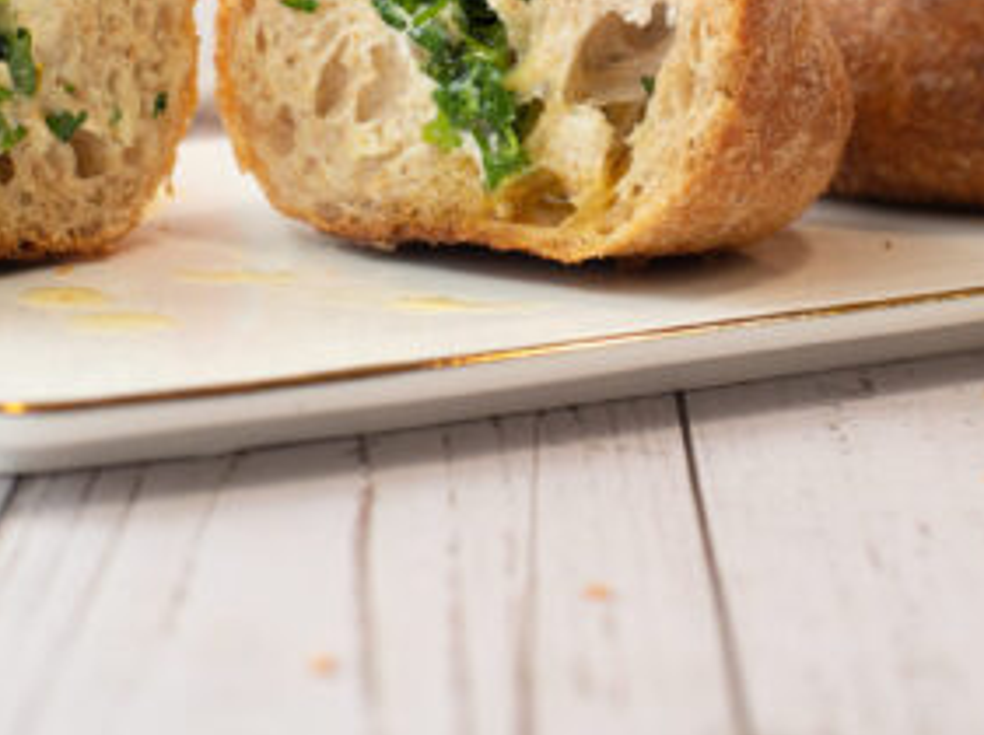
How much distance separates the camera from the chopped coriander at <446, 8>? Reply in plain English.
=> Its depth is about 52.7 cm.
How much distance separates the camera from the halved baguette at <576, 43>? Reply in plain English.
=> Its depth is about 52.0 cm.
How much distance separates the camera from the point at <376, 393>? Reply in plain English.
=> Its depth is about 45.8 cm.
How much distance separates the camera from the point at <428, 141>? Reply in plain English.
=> Its depth is about 52.0 cm.
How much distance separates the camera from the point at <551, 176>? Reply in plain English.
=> Its depth is about 52.0 cm.
